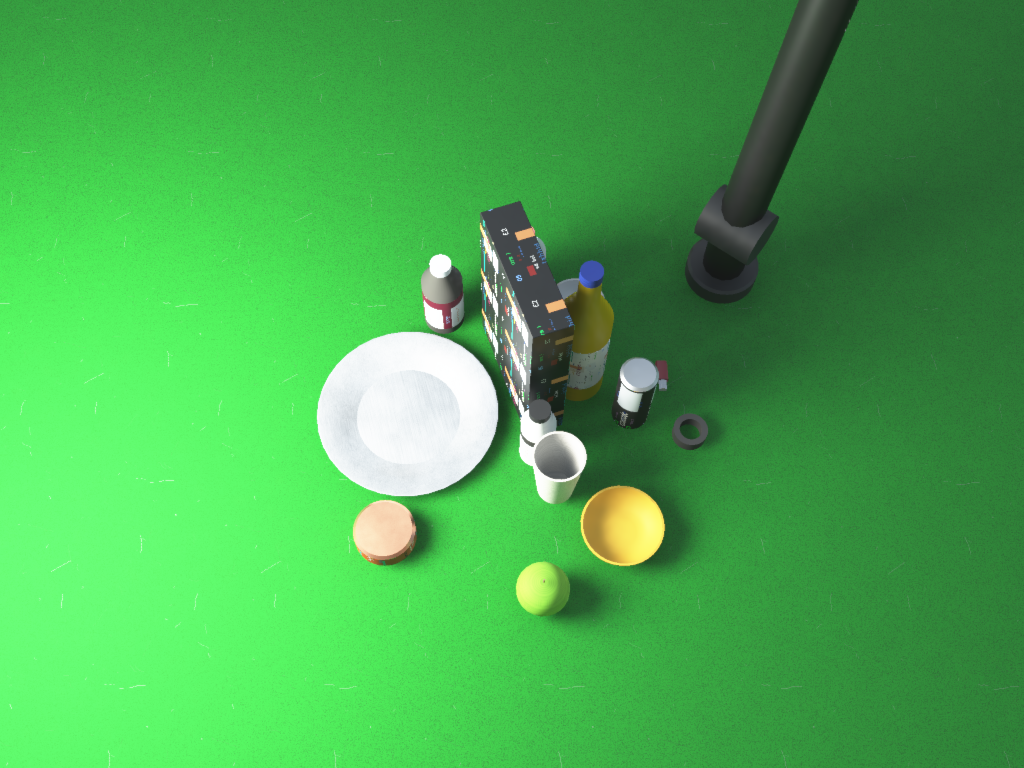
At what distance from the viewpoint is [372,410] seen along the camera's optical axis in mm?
1646

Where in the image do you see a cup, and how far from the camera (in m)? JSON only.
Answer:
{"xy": [557, 464], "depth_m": 1.590}

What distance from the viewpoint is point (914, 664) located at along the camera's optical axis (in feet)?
4.918

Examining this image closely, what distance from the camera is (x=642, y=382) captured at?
1.526 metres

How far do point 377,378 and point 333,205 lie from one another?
322mm

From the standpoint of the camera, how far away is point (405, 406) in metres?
1.649

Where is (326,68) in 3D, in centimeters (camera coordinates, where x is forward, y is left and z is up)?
(192.9, 31.6, 53.8)

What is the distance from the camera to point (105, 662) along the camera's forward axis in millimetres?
1487

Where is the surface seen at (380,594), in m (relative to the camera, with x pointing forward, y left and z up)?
(1.531, 0.178, -0.285)

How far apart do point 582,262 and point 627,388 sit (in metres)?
0.310

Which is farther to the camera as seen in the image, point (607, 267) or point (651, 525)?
point (607, 267)

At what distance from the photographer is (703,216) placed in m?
1.613

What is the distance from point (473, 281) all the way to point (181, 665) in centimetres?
69.8

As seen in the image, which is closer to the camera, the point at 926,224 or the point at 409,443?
the point at 409,443

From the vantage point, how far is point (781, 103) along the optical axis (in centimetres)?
140.3

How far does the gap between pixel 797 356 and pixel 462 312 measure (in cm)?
50.7

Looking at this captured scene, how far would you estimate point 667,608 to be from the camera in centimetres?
152.8

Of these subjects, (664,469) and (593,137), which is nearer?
(664,469)
